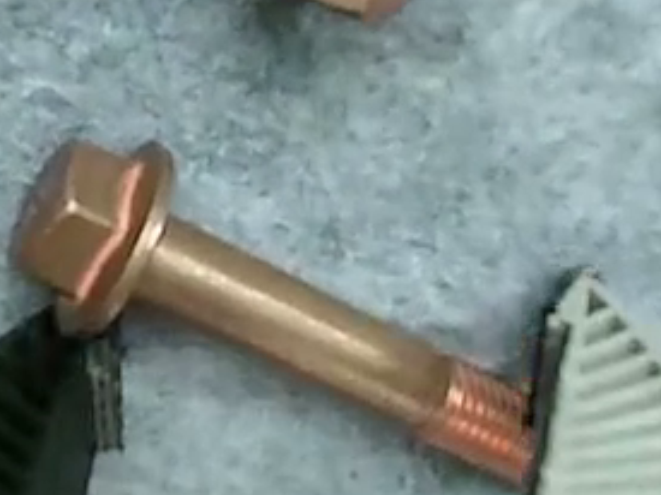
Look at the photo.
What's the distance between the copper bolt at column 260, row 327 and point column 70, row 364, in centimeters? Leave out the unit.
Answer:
2.0
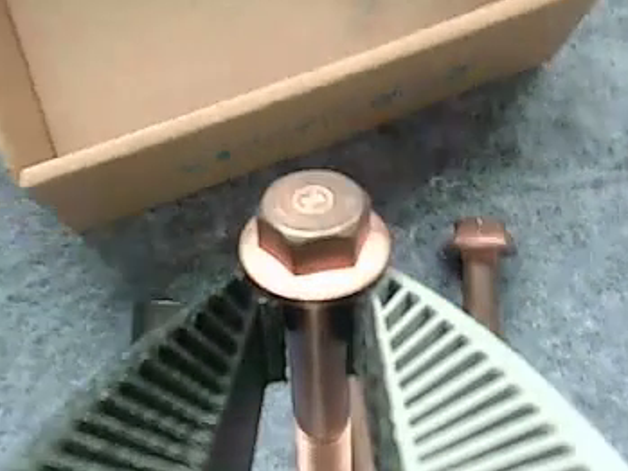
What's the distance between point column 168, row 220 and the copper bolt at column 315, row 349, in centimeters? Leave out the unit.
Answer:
12.2
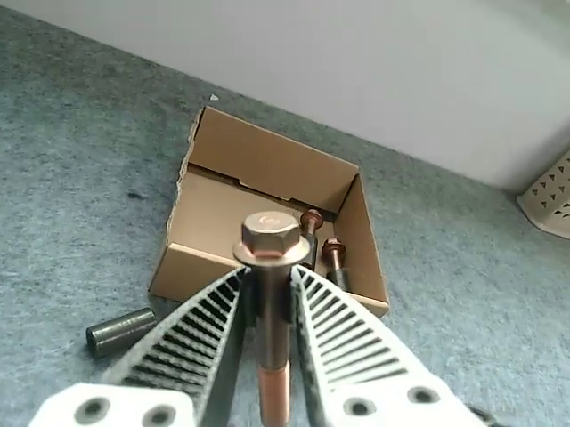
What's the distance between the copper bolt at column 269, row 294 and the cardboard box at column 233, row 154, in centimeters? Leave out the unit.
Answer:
24.4
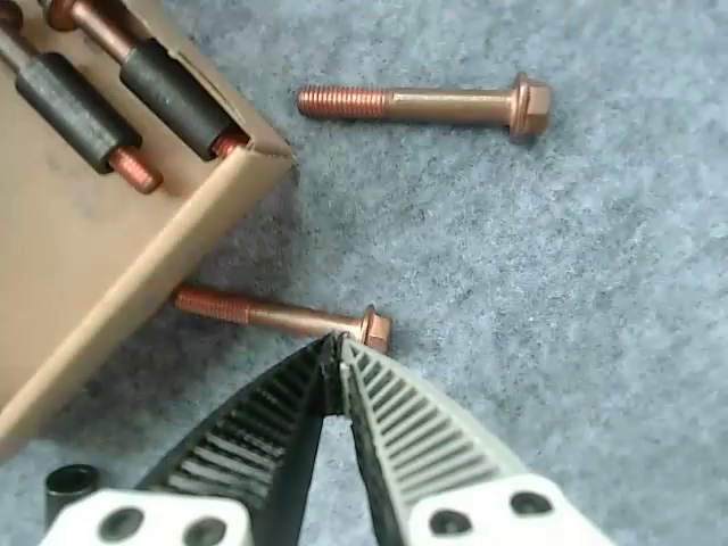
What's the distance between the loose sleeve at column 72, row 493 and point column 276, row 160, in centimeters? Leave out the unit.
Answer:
14.5
